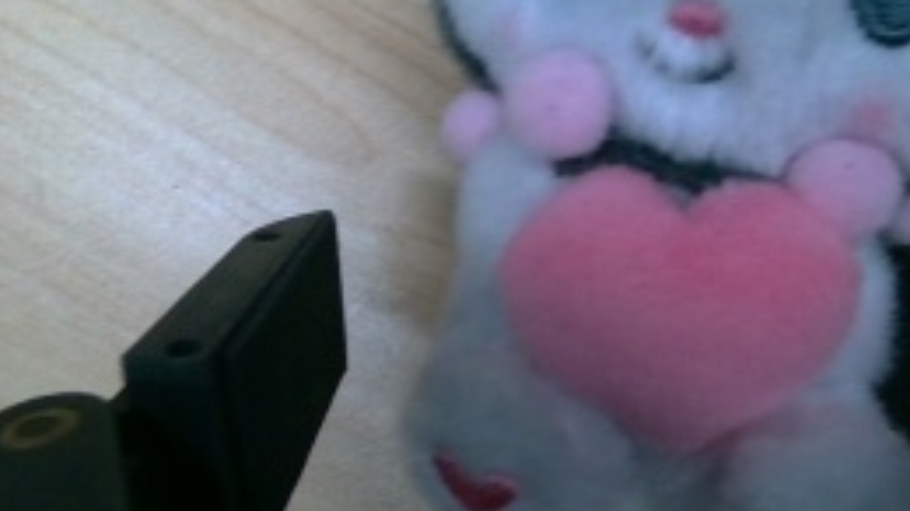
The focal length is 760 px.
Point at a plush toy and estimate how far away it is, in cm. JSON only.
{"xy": [778, 5], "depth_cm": 8.1}
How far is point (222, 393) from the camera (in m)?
0.066
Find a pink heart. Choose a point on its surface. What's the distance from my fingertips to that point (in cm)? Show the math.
Where the fingertips would meet: pixel (594, 278), depth ≈ 11.2 cm
Pink heart: pixel (680, 302), depth ≈ 8.2 cm
Ahead = object depth - fingertip depth = 8.2 - 11.2 = -3.0 cm
Right of the fingertips ≈ 0.7 cm
Down from the fingertips ≈ 0.1 cm
Straight-line distance = sqrt(ahead^2 + right^2 + down^2) = sqrt((-3.0)^2 + 0.7^2 + 0.1^2) = 3.1 cm
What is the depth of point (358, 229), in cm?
11.8
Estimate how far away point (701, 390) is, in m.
0.084
